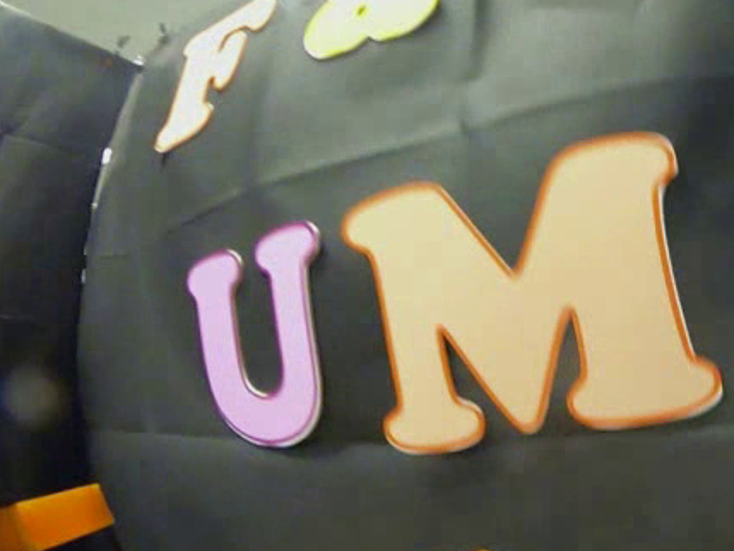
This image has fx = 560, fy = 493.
the surface at (603, 271) distance from viewpoint (centimeters): 47.0
the surface at (534, 50) distance from viewpoint (centimeters): 55.9
the surface at (173, 170) distance from viewpoint (centimeters): 95.8
the surface at (668, 432) distance from viewpoint (centimeters): 41.1
the surface at (370, 325) distance from viewpoint (centimeters): 62.1
the surface at (673, 35) distance from viewpoint (centimeters): 46.2
depth at the surface at (346, 29) (centimeters): 75.3
